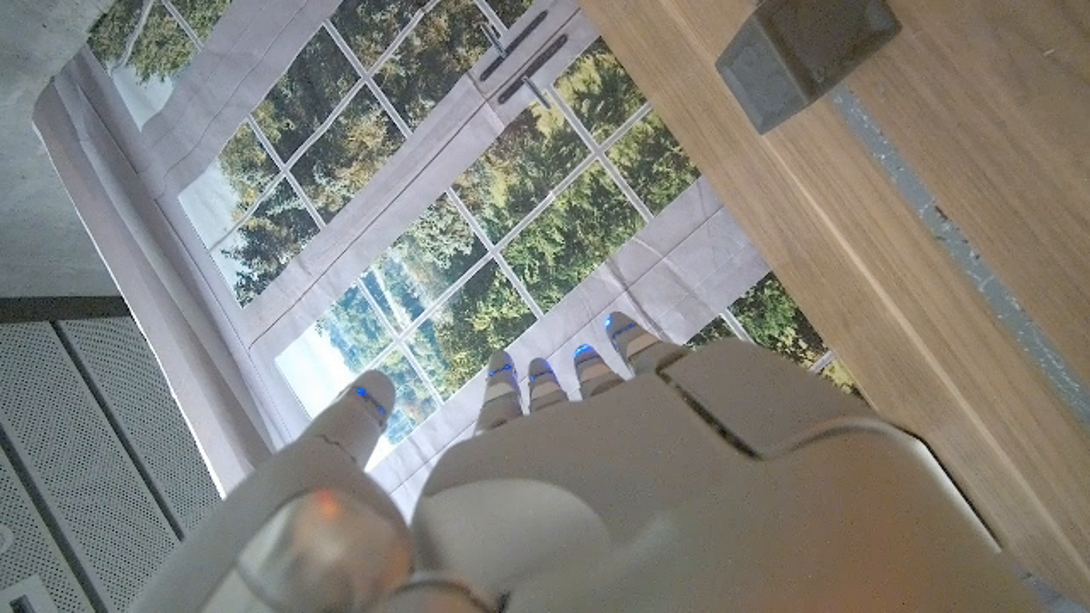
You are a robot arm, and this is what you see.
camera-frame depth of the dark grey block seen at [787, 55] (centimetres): 20
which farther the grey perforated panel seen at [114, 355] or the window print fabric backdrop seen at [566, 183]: grey perforated panel
